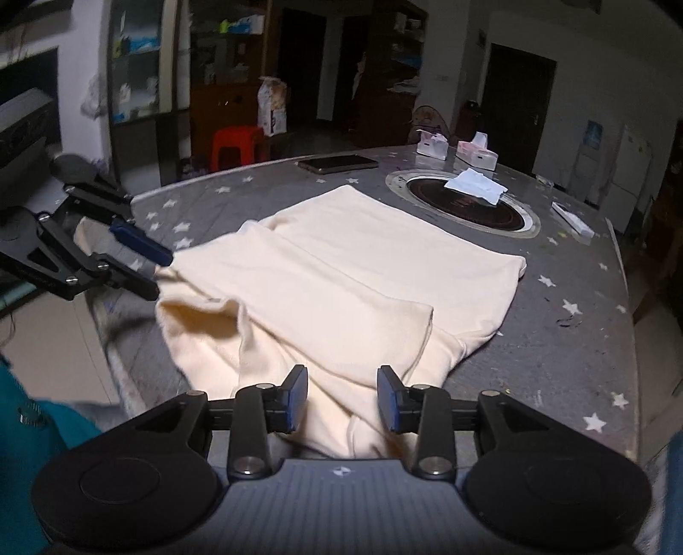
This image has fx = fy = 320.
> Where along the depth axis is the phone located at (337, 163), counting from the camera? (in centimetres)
60 centimetres
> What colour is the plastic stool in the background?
The plastic stool is red.
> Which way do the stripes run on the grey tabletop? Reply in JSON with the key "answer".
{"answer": "The grey tabletop has no stripes; it is decorated with scattered pale stars."}
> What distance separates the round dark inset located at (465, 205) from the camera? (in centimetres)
54 centimetres
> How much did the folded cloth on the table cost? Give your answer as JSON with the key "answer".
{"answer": "The photo can't show what the folded cloth cost, so I can't tell."}
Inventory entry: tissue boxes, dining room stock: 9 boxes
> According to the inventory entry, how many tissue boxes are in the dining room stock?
9 boxes
